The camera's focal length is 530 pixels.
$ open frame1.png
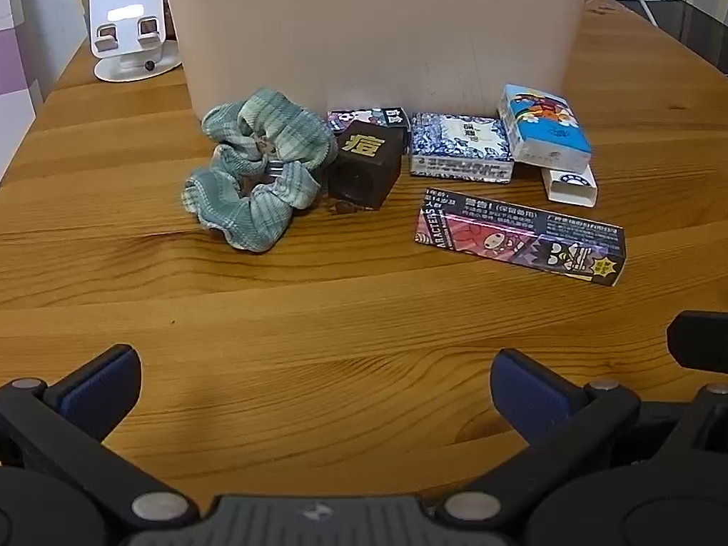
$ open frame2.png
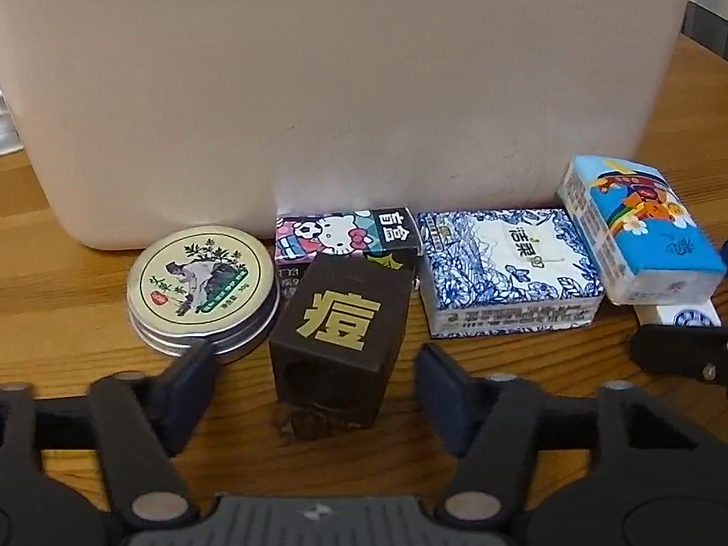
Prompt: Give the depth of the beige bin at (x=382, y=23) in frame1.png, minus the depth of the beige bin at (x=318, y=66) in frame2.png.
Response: 0.148 meters

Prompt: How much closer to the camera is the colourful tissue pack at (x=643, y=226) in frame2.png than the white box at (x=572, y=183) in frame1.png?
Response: 0.135 meters

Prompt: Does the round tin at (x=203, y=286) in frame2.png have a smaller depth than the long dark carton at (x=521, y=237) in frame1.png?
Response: yes

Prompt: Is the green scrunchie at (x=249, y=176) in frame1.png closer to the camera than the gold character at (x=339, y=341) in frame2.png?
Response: no

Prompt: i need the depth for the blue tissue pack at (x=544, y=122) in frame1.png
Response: approx. 0.304 meters

